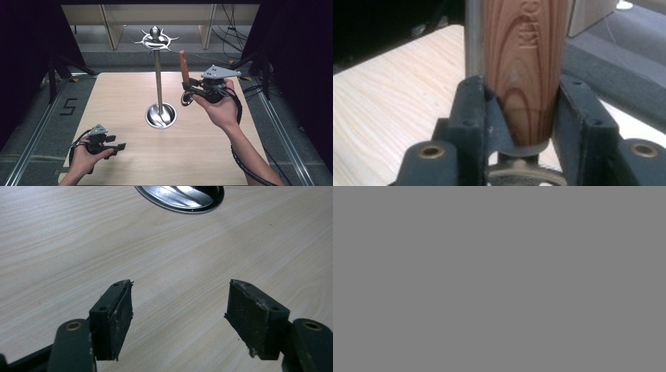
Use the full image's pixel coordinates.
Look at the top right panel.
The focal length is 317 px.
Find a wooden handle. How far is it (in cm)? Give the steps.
Location: (531, 15)
Endpoints: (483, 26), (564, 26)
Apparent span = 564 − 483 = 81 px
Actual span ≈ 2.2 cm
Depth = focal length × actual span / apparent span = 317 × 2.2 / 81 = 8.6 cm
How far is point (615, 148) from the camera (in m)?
0.073
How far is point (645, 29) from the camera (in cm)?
244.0
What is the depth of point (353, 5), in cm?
123.9
